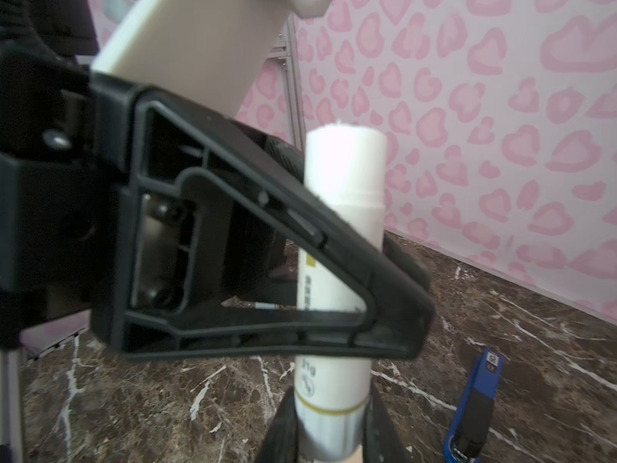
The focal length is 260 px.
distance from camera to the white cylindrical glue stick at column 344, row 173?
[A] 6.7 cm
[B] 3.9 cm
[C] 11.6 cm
A
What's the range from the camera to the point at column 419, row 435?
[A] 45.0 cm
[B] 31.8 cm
B
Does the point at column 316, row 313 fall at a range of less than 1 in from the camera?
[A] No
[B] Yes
A
